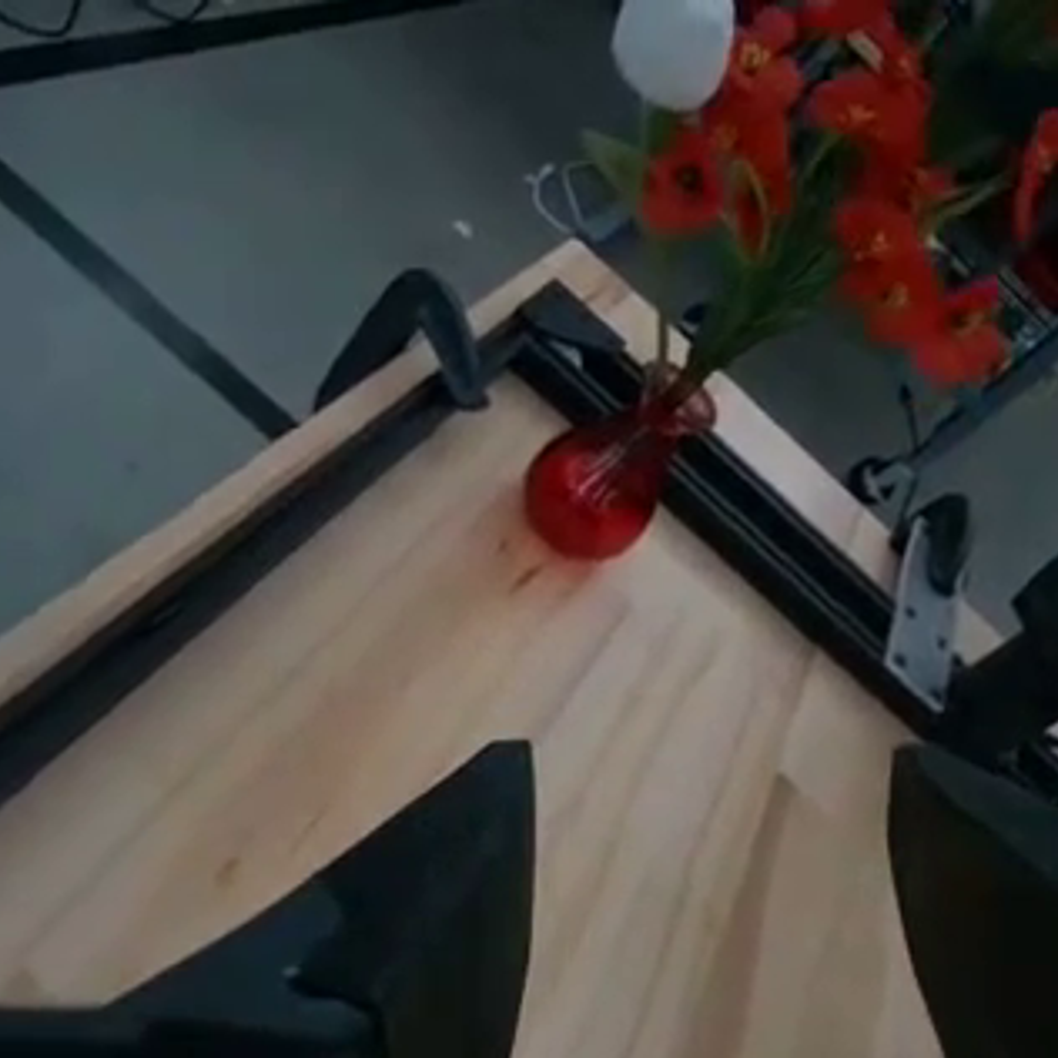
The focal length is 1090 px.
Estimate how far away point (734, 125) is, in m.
0.336
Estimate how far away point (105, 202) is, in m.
1.782
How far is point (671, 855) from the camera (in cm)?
49.1
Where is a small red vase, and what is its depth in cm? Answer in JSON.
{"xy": [597, 473], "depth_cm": 54.3}
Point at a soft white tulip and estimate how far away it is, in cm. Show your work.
Location: (657, 61)
Opposite edges: (614, 55), (728, 55)
Apparent size = 728 - 614 = 114 px
Real size ≈ 3.4 cm
Depth = focal length * real size / apparent size = 1090 * 3.4 / 114 = 32.5 cm
